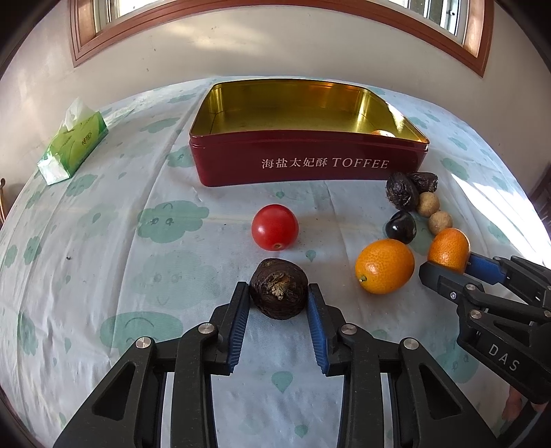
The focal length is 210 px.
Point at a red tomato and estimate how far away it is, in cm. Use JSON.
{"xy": [274, 229], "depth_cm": 13.0}
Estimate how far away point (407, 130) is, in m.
0.20
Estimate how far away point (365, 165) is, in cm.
17.8
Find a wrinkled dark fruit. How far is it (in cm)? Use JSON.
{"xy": [278, 283], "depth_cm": 11.0}
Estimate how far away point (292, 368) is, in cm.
10.2
